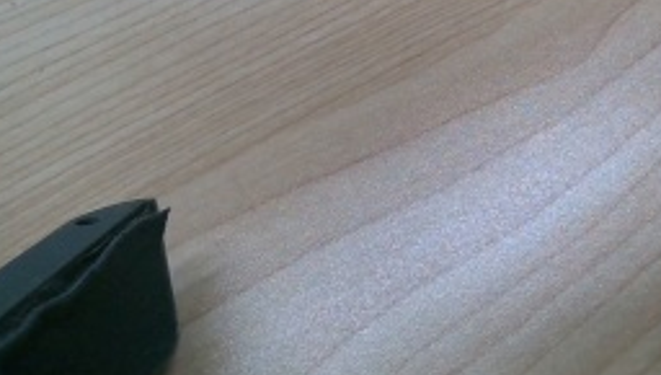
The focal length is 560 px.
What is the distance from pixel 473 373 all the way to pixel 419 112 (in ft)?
0.172

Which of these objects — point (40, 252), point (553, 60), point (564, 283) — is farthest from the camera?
point (553, 60)

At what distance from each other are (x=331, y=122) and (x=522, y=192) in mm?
40

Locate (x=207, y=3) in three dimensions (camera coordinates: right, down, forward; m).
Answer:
(-0.026, -0.040, 0.132)

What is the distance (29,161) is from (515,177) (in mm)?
94

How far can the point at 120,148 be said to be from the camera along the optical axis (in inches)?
4.63

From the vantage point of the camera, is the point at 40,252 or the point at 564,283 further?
the point at 564,283

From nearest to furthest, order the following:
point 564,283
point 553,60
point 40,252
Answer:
point 40,252 < point 564,283 < point 553,60

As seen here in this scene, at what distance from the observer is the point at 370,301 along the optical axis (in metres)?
0.098

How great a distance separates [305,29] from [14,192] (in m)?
0.066

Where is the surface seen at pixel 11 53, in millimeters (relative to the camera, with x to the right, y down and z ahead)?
(-67, -28, 132)

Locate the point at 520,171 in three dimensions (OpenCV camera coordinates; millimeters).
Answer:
(37, -3, 105)

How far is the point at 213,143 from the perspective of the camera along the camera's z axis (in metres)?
0.116

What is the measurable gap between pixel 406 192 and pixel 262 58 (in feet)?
0.144

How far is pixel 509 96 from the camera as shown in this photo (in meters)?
0.113

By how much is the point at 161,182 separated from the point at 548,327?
0.077m

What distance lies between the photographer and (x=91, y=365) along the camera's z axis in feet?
0.228

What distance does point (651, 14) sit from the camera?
11.8 centimetres

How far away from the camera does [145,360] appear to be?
8.1 cm

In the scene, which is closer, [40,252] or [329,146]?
[40,252]

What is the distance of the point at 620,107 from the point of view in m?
0.109

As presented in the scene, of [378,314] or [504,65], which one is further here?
[504,65]

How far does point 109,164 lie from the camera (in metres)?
0.116
